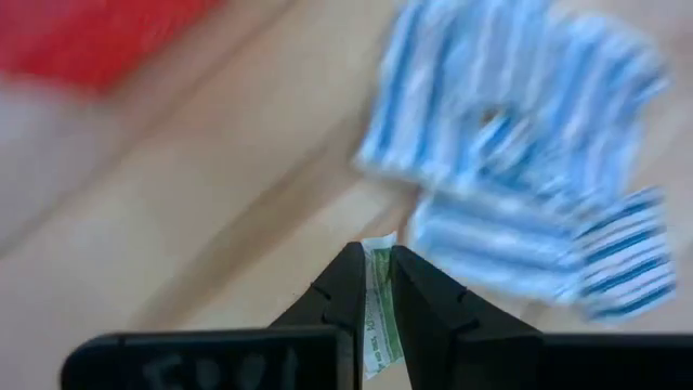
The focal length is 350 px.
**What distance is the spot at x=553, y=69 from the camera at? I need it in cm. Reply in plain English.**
The estimated depth of the spot at x=553, y=69 from the camera is 17.5 cm.

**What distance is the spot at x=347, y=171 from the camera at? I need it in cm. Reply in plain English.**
The estimated depth of the spot at x=347, y=171 from the camera is 16.5 cm.

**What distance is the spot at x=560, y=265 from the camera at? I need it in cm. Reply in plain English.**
The estimated depth of the spot at x=560, y=265 from the camera is 17.1 cm.

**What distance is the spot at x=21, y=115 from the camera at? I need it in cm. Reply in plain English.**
The estimated depth of the spot at x=21, y=115 from the camera is 14.6 cm.

